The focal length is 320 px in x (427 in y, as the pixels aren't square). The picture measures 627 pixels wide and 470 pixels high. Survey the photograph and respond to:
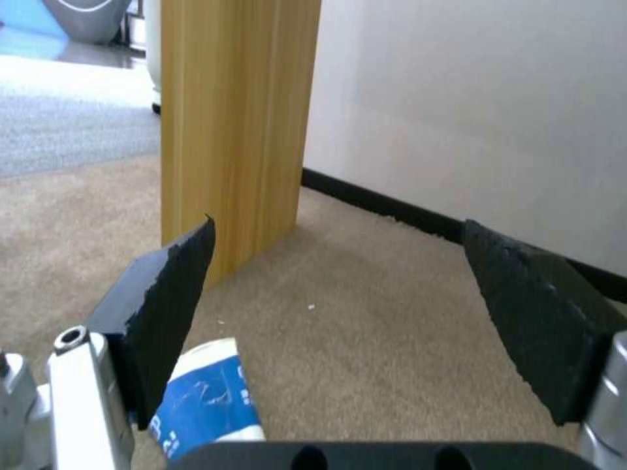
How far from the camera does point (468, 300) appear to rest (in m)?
0.638

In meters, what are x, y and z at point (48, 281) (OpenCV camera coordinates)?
(-0.400, 0.052, 0.473)

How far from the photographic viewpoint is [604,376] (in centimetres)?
7.1

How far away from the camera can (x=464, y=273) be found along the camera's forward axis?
738 millimetres

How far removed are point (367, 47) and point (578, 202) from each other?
2.044 feet

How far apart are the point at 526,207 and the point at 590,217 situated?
134 millimetres

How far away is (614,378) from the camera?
0.225 feet

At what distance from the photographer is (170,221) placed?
450 millimetres

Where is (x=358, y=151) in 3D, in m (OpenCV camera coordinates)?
(0.143, -0.196, 0.992)

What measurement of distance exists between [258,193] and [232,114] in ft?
0.500

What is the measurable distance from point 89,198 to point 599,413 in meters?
0.871

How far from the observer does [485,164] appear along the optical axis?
842 mm

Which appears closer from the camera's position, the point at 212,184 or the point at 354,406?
the point at 354,406

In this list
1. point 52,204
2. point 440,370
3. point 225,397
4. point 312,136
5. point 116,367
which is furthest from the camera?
point 312,136

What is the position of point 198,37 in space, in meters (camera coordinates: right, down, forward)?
(-0.149, -0.193, 0.411)

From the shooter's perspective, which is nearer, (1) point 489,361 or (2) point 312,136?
(1) point 489,361

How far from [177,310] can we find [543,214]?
95.2cm

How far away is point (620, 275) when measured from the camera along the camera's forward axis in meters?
0.756

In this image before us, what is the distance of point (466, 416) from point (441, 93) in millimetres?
671

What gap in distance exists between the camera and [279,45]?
0.588 metres

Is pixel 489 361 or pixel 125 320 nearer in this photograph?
pixel 125 320

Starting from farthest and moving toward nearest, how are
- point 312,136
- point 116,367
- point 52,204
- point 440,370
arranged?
point 312,136, point 52,204, point 440,370, point 116,367

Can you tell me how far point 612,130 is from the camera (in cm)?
71.5
